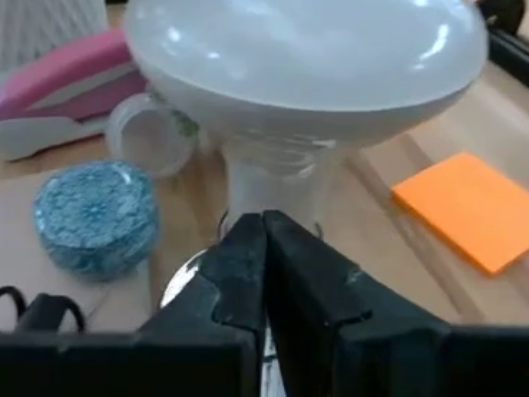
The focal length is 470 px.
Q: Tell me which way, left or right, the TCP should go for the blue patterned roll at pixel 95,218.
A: Left
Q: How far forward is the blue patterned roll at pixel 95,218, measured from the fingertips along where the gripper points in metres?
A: Approximately 0.107 m
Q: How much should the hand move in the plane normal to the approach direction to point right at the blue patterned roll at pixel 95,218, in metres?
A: Left: 0.072 m / down: 0.053 m
